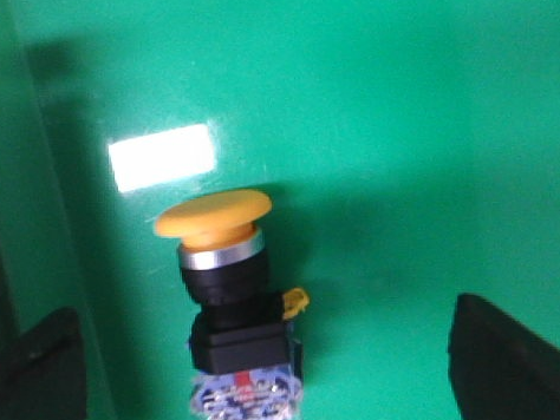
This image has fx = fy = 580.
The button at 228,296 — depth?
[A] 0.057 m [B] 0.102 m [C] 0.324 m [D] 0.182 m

[D]

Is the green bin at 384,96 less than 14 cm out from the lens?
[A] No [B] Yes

[A]

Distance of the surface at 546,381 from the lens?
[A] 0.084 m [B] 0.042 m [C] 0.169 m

[A]

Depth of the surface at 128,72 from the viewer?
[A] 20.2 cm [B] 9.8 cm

[A]

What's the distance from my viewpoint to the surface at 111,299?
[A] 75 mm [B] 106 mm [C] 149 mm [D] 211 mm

[D]

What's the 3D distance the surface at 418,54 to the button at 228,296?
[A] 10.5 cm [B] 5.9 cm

[A]

